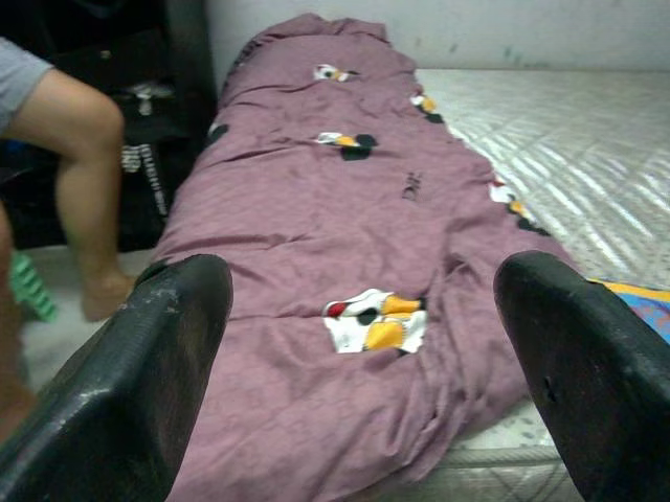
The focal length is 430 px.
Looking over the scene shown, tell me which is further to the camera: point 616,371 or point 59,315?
point 59,315

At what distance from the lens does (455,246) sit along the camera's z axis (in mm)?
515

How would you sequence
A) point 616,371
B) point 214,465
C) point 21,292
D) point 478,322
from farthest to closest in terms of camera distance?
1. point 21,292
2. point 478,322
3. point 214,465
4. point 616,371

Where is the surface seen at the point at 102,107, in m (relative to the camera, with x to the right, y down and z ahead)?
(-0.448, -0.274, 0.805)

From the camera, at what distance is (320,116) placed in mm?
919

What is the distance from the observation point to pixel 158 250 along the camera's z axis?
0.559m

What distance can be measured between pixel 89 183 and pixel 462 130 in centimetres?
78.3

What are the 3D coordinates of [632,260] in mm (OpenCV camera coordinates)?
(378, 12, 547)

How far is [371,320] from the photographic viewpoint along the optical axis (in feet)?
1.327

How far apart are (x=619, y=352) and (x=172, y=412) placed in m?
0.068

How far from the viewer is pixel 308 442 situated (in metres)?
0.284

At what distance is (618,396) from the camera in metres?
0.060

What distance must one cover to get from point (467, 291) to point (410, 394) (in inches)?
5.19

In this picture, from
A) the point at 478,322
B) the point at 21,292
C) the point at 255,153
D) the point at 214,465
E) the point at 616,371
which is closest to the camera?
the point at 616,371

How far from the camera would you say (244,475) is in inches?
10.92

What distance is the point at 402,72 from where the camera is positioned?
1.203 m

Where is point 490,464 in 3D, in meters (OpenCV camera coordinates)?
(0.116, 0.164, 0.327)

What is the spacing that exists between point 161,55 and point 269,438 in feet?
3.462

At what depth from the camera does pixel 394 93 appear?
103.9 cm

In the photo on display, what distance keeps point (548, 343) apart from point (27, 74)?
90.4 centimetres

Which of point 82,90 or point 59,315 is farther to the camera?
point 59,315

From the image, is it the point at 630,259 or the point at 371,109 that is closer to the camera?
the point at 630,259

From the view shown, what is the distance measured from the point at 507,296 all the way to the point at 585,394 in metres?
0.032
